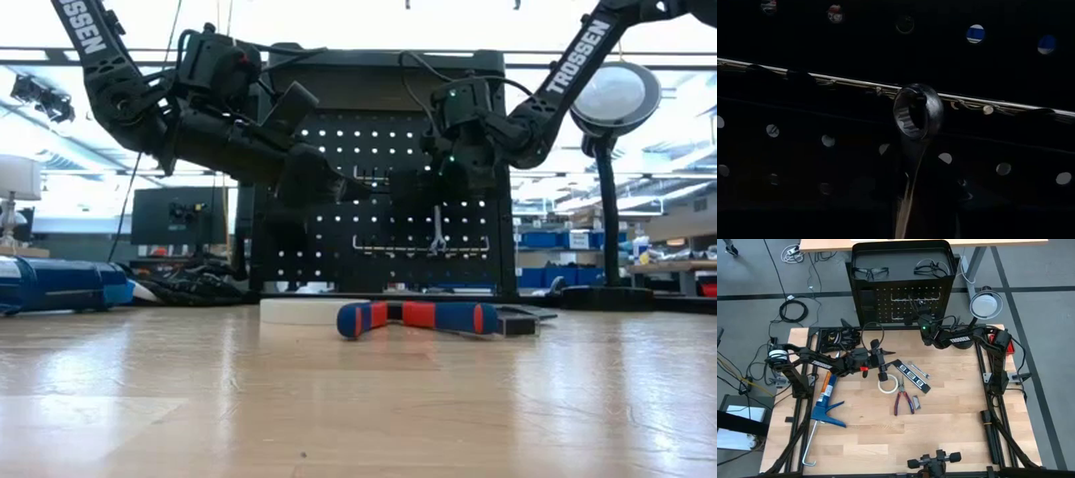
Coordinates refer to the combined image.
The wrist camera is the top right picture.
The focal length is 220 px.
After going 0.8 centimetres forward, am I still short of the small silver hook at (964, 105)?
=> yes
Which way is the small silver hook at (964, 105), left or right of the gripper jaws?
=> right
